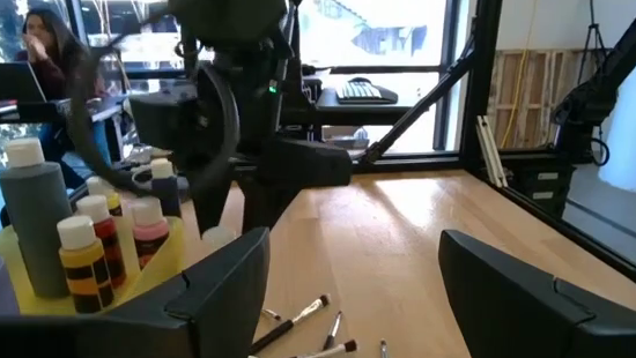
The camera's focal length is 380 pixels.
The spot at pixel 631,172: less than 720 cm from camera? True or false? True.
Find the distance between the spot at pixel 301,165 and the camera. 24 cm.
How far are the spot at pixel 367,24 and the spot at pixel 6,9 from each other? 280 cm.
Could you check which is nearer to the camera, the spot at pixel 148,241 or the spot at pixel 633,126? The spot at pixel 148,241.
